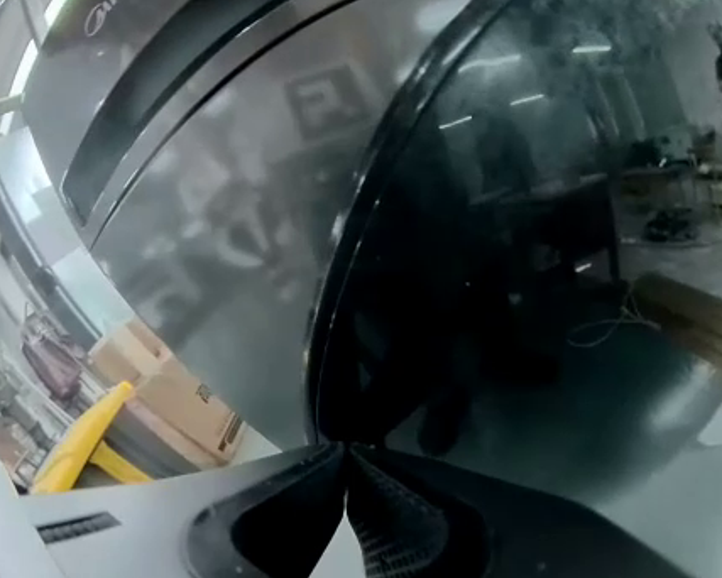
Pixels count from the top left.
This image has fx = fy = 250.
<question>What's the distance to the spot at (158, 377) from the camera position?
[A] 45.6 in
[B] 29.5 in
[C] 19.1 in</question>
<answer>[B]</answer>
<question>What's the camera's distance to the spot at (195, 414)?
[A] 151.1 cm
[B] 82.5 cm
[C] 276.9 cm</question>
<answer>[B]</answer>
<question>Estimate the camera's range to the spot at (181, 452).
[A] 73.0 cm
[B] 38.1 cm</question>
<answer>[A]</answer>
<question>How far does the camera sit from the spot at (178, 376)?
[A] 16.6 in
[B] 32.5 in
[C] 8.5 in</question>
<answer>[B]</answer>
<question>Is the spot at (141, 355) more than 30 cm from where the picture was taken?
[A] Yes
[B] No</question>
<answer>[A]</answer>
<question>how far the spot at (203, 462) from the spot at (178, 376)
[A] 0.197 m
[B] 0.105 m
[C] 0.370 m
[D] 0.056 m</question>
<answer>[C]</answer>
